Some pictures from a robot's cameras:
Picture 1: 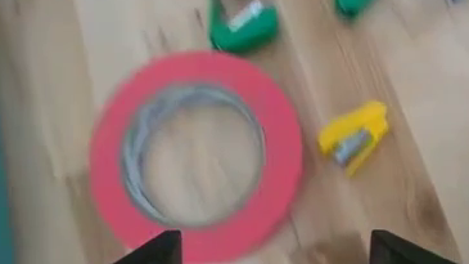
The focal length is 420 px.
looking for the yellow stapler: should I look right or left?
Right.
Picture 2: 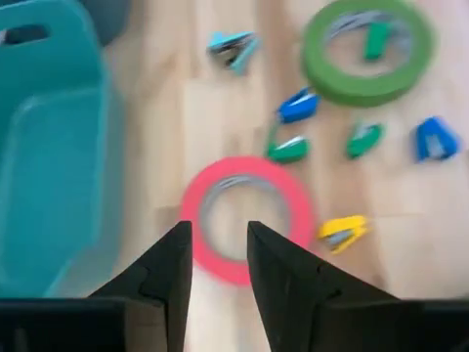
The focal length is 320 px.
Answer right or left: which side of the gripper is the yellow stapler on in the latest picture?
Right.
